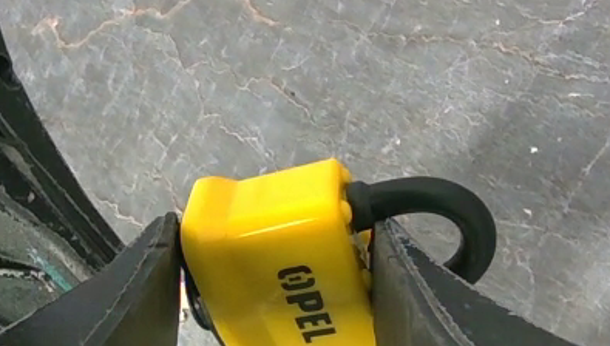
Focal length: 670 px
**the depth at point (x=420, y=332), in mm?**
About 94 millimeters.

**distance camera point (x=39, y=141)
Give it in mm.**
About 161 millimeters.

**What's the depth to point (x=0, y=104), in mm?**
About 155 millimeters.

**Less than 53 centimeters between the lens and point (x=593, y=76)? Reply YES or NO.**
YES.

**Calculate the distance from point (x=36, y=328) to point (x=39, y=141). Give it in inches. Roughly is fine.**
About 3 inches.

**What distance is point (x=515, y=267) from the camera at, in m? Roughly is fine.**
About 0.27 meters.

